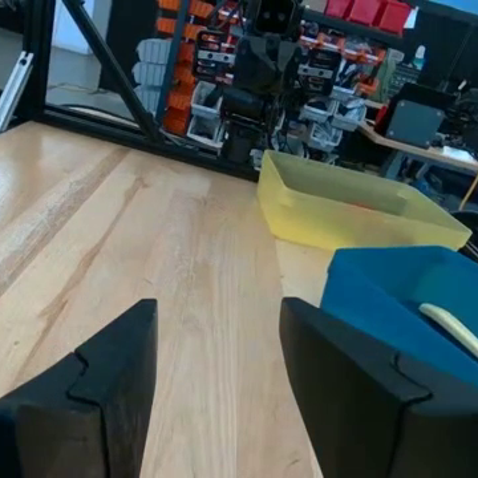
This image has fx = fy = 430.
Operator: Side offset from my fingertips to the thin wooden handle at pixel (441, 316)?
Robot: right by 0.262 m
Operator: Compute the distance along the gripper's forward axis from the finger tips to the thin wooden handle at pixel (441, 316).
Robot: approx. 0.291 m
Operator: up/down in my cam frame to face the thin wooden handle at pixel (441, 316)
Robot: down
